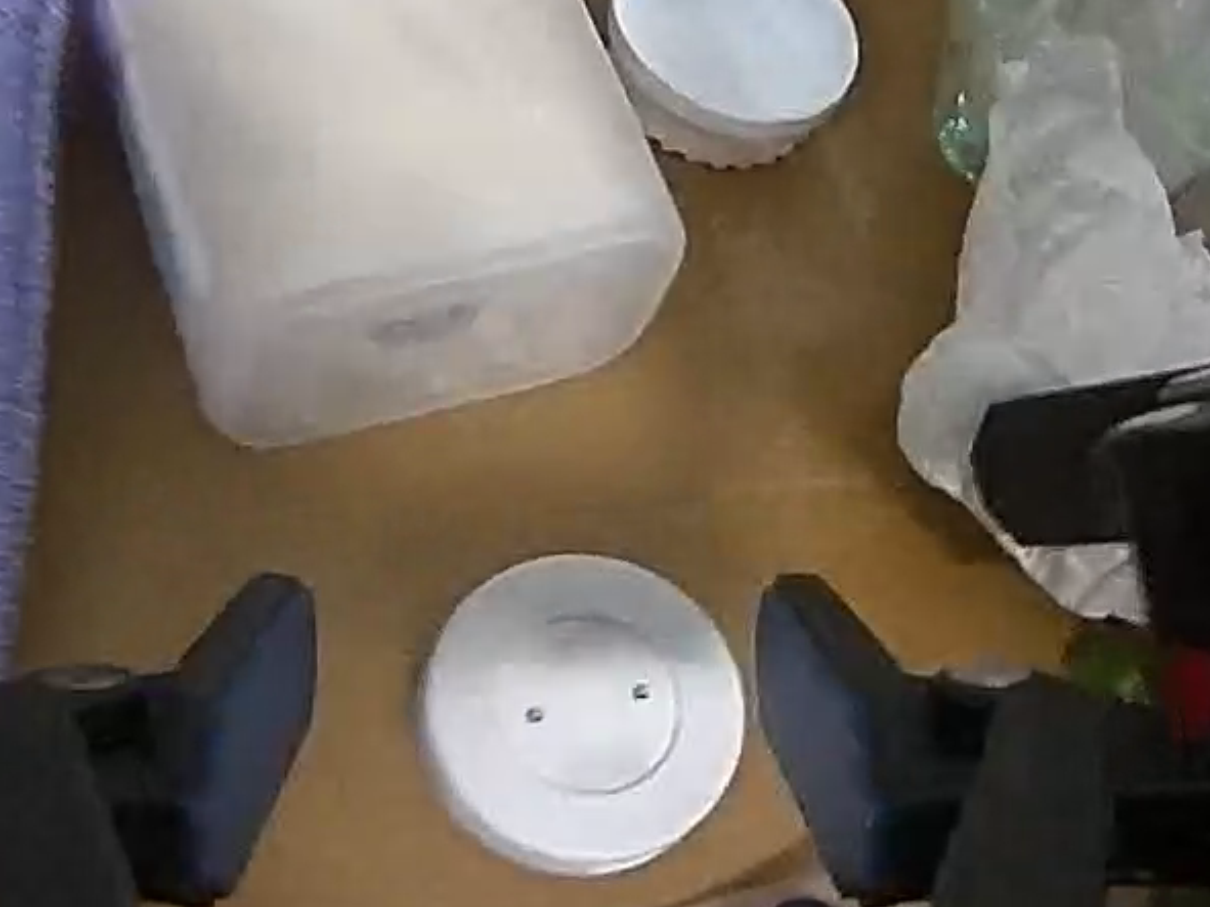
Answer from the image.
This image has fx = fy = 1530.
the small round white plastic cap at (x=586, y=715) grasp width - 0.041 meters
